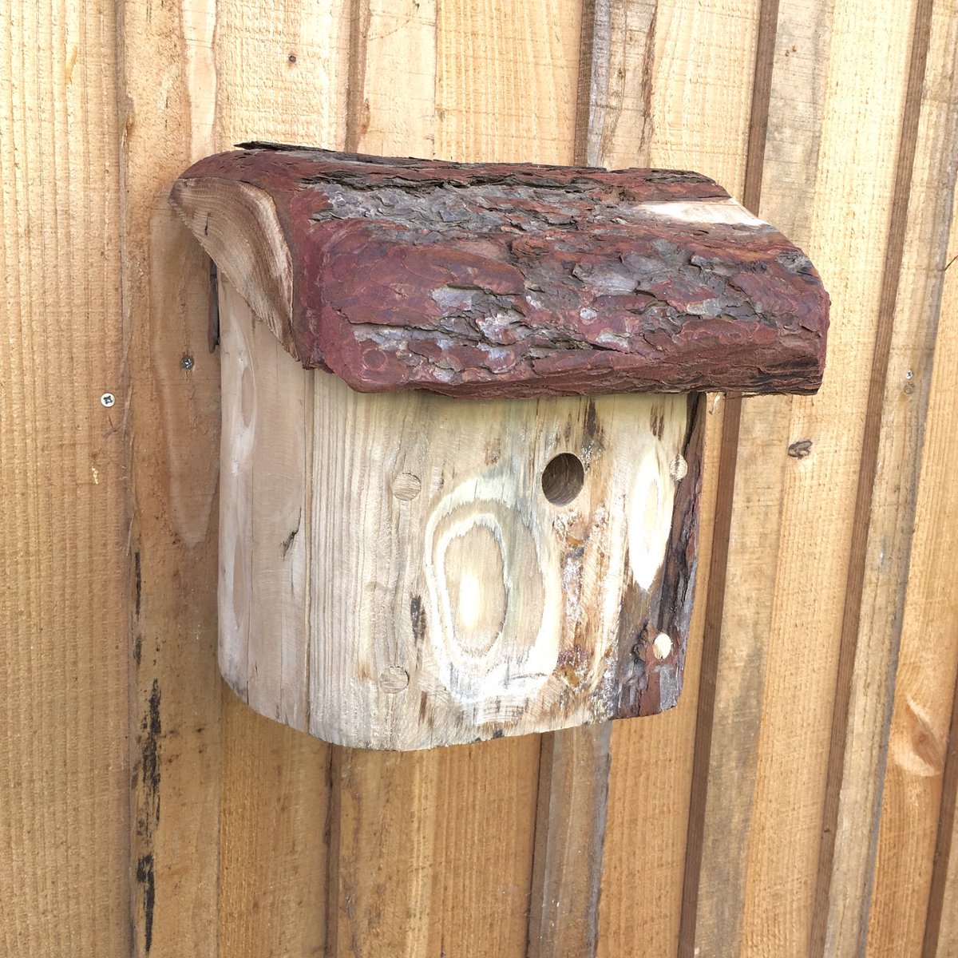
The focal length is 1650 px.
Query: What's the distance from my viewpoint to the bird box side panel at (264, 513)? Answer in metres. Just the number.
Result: 0.972
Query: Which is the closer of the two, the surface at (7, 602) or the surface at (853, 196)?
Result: surface at (7, 602)
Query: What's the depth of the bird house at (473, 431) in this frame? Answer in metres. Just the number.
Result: 0.909
